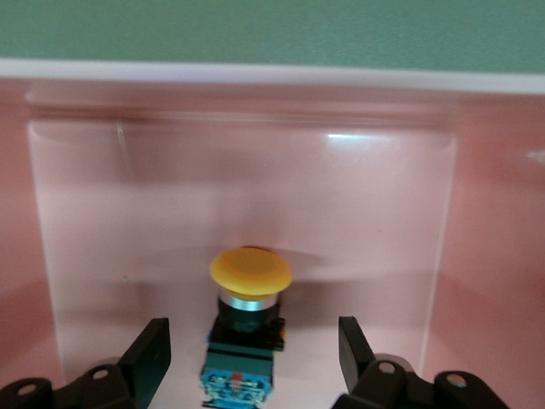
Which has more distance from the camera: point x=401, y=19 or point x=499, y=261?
point x=401, y=19
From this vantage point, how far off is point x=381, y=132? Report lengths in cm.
16.5
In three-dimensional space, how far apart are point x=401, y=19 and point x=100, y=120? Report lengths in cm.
15.2
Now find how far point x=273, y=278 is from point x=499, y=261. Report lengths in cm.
9.8
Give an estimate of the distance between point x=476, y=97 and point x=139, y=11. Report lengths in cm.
15.1
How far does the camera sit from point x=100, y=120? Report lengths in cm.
16.8
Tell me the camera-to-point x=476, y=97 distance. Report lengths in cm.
7.7
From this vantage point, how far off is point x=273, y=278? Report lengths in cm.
16.9
